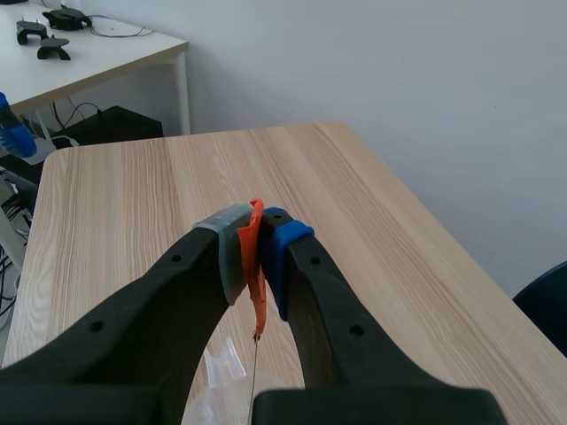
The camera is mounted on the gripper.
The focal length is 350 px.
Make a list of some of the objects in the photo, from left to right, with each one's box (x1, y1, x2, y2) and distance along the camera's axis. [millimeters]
- white table: [0, 4, 190, 135]; 784 mm
- black electronic device: [16, 19, 49, 45]; 932 mm
- black electronic device: [37, 35, 71, 60]; 874 mm
- black electronic device: [43, 6, 92, 31]; 1031 mm
- clear plastic container: [182, 339, 284, 425]; 318 mm
- black chair: [514, 262, 567, 357]; 510 mm

